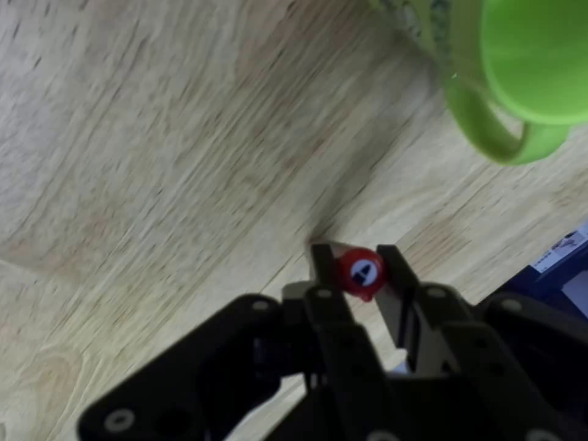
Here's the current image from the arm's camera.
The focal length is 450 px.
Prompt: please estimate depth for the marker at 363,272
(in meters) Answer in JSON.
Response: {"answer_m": 0.156}

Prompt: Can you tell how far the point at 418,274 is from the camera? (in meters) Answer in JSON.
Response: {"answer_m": 0.334}

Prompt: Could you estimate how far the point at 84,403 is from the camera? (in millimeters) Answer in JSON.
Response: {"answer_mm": 329}

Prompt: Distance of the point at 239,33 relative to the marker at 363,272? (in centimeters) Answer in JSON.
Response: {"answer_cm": 11.6}

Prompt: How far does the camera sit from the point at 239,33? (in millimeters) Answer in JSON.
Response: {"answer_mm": 194}

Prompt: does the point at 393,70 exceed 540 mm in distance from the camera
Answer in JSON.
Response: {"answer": false}

